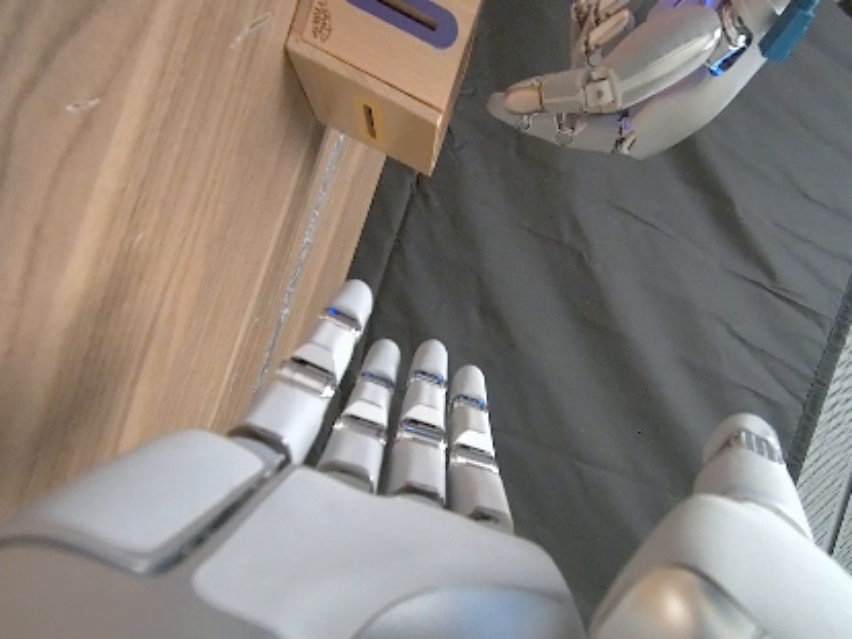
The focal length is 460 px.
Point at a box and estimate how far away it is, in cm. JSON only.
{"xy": [376, 50], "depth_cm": 25.4}
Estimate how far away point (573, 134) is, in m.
0.329
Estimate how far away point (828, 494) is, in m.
1.433
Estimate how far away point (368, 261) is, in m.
0.675
